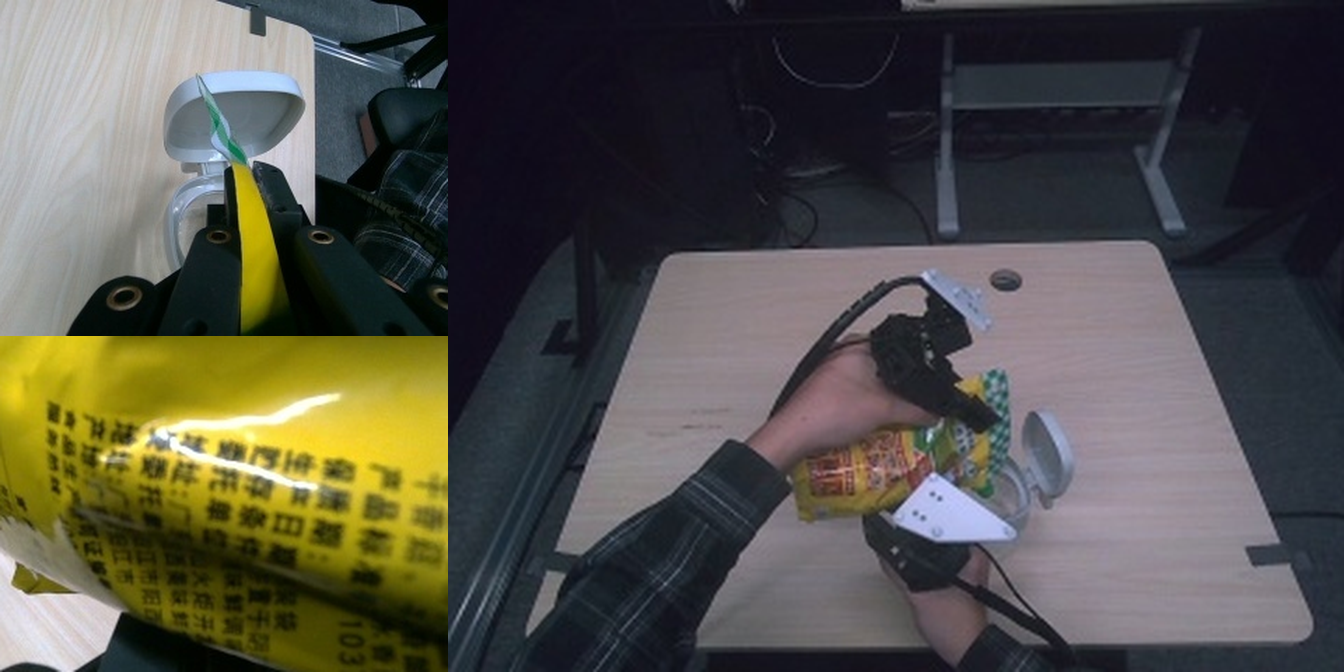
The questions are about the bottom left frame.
What's the camera depth reading for the yellow bag located at x=284, y=478 (cm)? Just the number. 4.8
In this picture, how far from the camera is the spot at pixel x=24, y=633 (cm)? Just the number. 25.6
Could you estimate how far the spot at pixel x=183, y=393 is from the camera (cm)? Just the number. 5.0
How much more distant from the viewpoint is the spot at pixel x=13, y=562 than the spot at pixel x=346, y=381 (cm)? Just the number. 28.9
